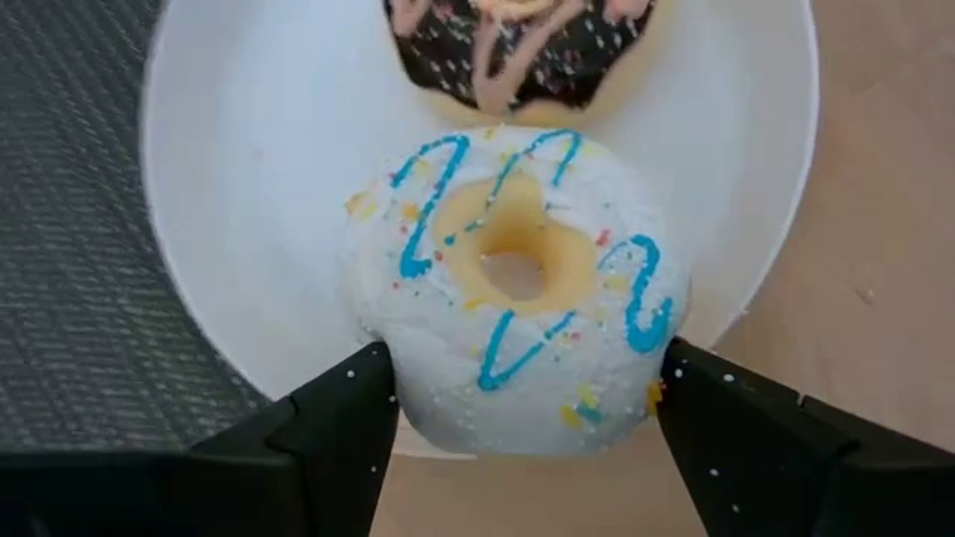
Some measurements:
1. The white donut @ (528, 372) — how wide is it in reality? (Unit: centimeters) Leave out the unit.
6.3
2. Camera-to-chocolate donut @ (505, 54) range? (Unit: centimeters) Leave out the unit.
12.8
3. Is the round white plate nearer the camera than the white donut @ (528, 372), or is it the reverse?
white donut
